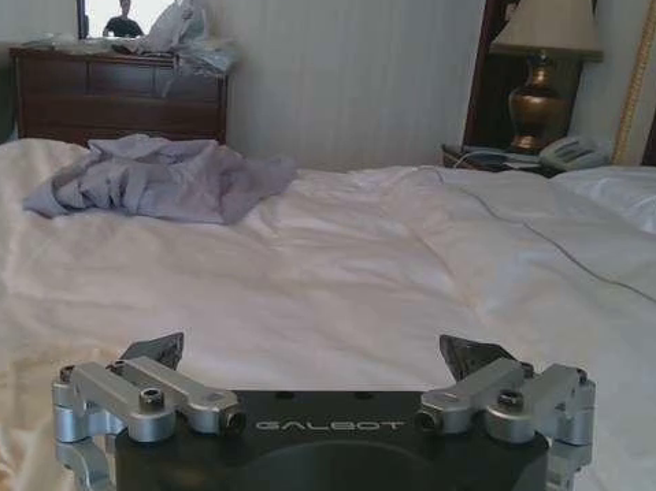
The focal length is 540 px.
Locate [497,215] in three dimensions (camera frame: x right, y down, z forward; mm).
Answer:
(332, -60, 1084)

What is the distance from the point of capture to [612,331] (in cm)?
59.9

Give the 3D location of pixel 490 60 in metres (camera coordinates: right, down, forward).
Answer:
(1.007, -1.150, 3.359)

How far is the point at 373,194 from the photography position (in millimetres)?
1428

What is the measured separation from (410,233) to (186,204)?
17.21 inches

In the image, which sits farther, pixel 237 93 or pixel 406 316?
pixel 237 93

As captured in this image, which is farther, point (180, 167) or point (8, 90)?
point (8, 90)

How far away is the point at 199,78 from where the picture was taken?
2845mm

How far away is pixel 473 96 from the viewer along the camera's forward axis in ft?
11.360

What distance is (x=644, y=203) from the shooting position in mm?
1392

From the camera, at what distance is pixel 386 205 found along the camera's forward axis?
1.263 meters

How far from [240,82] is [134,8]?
767mm

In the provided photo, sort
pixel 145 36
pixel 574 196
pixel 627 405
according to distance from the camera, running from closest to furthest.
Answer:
1. pixel 627 405
2. pixel 574 196
3. pixel 145 36

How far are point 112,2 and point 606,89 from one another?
8.813ft

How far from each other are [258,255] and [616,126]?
183.1cm

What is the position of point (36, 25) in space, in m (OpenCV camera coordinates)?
(-1.776, -1.345, 3.068)

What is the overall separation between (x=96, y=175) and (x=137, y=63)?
2071mm

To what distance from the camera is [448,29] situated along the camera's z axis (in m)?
3.396

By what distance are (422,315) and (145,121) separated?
2.578m

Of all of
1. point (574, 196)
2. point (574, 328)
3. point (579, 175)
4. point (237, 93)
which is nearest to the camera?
point (574, 328)

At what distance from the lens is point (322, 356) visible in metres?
0.596

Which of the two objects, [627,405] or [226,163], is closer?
[627,405]

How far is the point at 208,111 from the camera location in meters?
2.913
